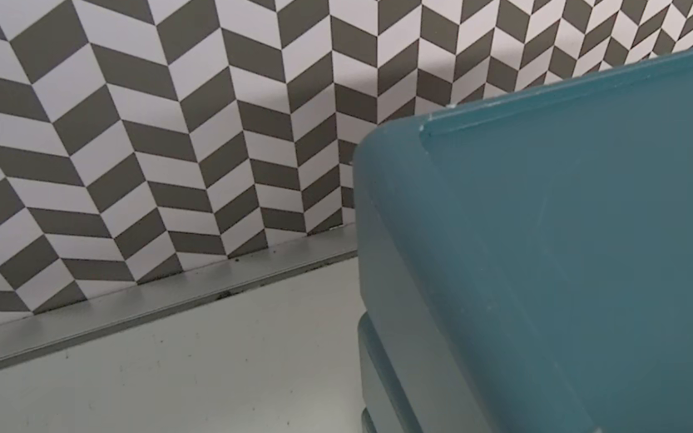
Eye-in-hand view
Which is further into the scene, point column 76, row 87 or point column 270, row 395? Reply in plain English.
Ranking point column 76, row 87 and point column 270, row 395 by depth, the farther comes out as point column 270, row 395.
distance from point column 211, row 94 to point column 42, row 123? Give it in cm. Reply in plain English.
A string stretched from point column 211, row 94 to point column 42, row 123 would measure 7.2 centimeters.
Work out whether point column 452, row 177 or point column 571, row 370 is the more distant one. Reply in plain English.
Of point column 452, row 177 and point column 571, row 370, the one sitting further away is point column 452, row 177.
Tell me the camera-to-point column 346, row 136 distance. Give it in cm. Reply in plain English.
From where the picture was taken, point column 346, row 136 is about 37.3 centimeters away.
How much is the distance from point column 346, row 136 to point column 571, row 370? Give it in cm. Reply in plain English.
The distance from point column 346, row 136 to point column 571, row 370 is 28.1 centimeters.
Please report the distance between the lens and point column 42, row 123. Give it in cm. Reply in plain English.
Point column 42, row 123 is at a depth of 30.9 centimeters.
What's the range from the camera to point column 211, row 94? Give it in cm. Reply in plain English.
Point column 211, row 94 sits 32.4 centimeters from the camera.
